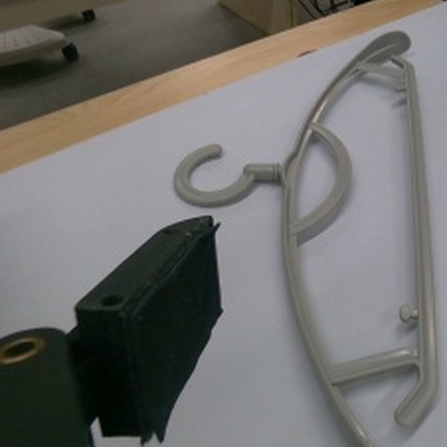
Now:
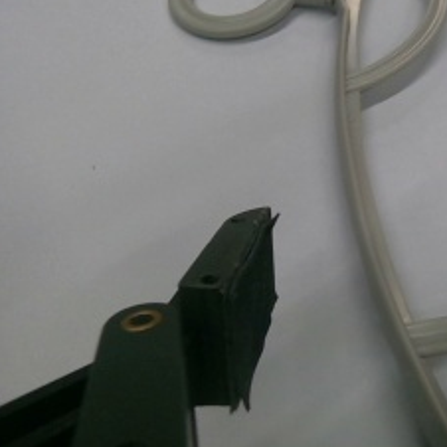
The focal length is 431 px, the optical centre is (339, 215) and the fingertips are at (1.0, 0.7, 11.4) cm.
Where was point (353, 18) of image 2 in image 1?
[291, 188]
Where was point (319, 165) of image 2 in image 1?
[273, 281]
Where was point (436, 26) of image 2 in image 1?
[344, 187]
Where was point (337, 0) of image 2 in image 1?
[281, 177]
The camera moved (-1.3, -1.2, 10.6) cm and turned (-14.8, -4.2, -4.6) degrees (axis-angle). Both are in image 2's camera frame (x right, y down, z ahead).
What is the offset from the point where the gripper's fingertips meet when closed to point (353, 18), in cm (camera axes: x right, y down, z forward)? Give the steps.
Same point in image 1: (291, 188)
Lens distortion: small
Without the rotation = (291, 188) rotated by (14.8, 4.2, 4.6) degrees = (328, 70)
Parallax in y = 70 - 18 = 52 px
Pixels from centre = 70 - 215 = -145 px
Depth = (focal length * move down - pixels from centre * move ahead) / parallax = (431 * (-1.2) - (-145) * 10.6) / 52 = (-517.2 - (-1537)) / 52 = 1019.8 / 52 = 19.6 cm
Right of the camera = (x - centre x) * depth / focal length = (353 - 339) * 19.6 / 431 = 0.6 cm
Down from the camera = (y - centre y) * depth / focal length = (18 - 215) * 19.6 / 431 = -9.0 cm
From the fingertips = (right, down, depth) - fingertips = (0.6, -9.0, 19.6) - (1.0, 0.7, 11.4) = (-0.4, -9.7, 8.2) cm
Would the fingertips close on that exact spot? no
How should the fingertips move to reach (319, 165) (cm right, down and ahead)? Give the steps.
Same point in image 1: (273, 281)
Lens distortion: small, but there's too little parallax to triangulate reliably
Depth: about 16.3 cm
Right of the camera = (x - centre x) * depth / focal length = (319 - 339) * 16.3 / 431 = -0.8 cm
Down from the camera = (y - centre y) * depth / focal length = (165 - 215) * 16.3 / 431 = -1.9 cm
From the fingertips = (right, down, depth) - fingertips = (-0.8, -1.9, 16.3) - (1.0, 0.7, 11.4) = (-1.8, -2.6, 4.9) cm
Would the fingertips close on that exact spot? no
